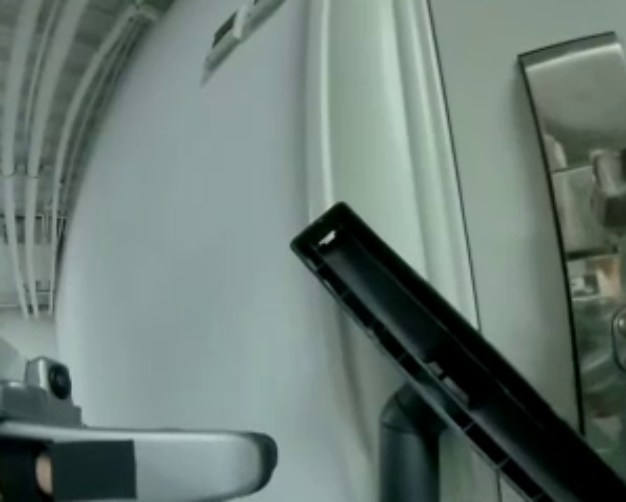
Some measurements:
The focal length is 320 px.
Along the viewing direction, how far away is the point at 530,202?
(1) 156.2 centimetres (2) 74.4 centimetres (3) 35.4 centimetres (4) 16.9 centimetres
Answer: 4
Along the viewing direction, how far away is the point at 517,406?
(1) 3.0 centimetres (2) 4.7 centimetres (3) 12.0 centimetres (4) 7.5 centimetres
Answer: 3
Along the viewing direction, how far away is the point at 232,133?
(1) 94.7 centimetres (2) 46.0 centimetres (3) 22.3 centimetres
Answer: 2
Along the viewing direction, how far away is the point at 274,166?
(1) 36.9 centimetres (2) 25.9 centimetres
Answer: 1
